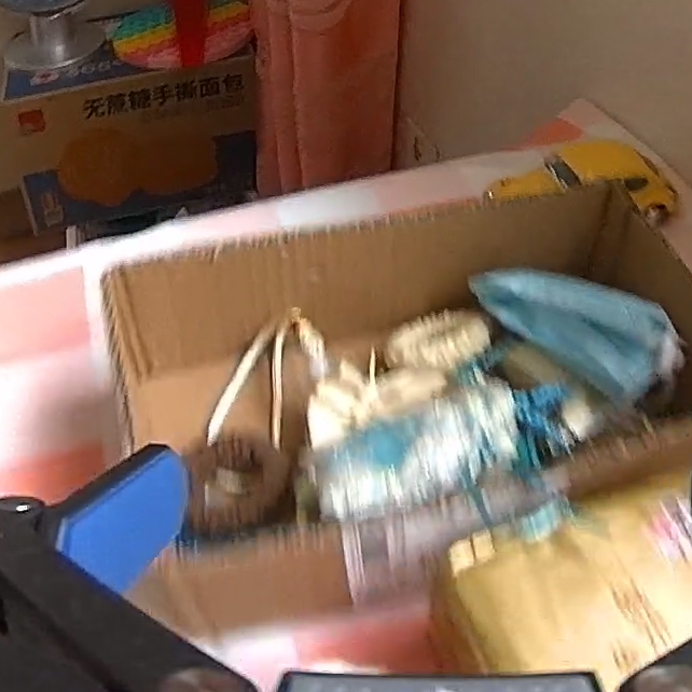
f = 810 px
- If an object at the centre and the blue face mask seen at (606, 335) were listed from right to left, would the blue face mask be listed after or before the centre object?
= before
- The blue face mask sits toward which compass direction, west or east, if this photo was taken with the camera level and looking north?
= east
